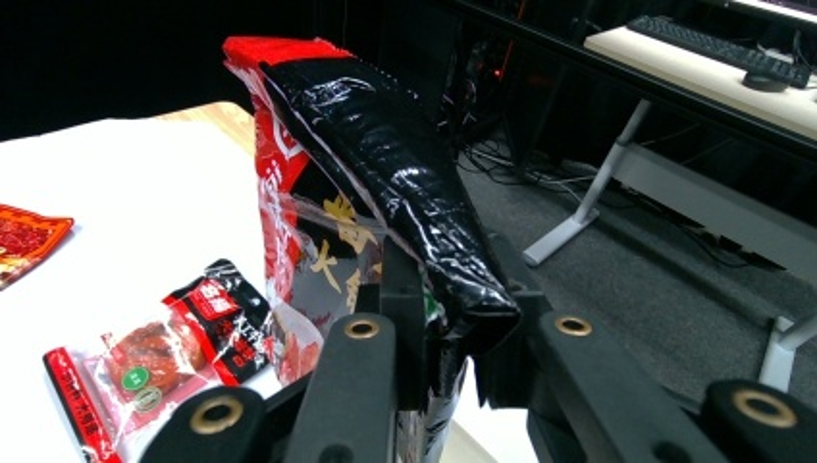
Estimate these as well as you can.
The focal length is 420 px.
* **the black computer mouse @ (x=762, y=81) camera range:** 93.8 cm.
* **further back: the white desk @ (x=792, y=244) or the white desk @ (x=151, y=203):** The white desk @ (x=792, y=244).
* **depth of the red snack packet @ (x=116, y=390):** 30.1 cm.
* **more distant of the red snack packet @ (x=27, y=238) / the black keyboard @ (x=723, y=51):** The black keyboard.
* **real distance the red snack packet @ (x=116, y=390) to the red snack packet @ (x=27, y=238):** 21.0 cm.
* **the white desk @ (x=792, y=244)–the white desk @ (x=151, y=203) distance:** 167.9 cm.
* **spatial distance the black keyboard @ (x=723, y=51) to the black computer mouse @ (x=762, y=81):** 20.4 cm.
